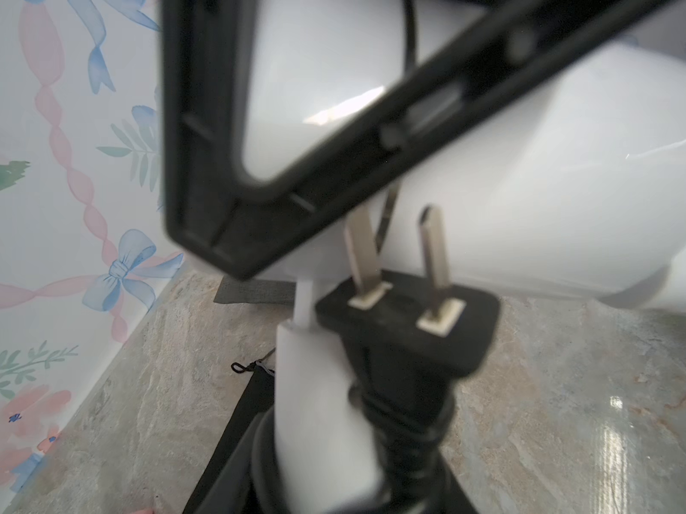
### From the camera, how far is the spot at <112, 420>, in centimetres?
43.2 cm

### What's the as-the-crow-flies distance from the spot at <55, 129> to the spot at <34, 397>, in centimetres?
38.2 cm

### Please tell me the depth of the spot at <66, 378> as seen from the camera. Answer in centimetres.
46.1 cm

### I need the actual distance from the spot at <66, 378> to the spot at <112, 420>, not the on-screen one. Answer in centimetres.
11.7 cm

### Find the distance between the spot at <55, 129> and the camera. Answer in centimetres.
39.8 cm

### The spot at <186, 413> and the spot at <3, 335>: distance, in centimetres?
27.6 cm

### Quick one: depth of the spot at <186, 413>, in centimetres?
40.5 cm

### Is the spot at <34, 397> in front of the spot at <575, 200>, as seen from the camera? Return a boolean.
false

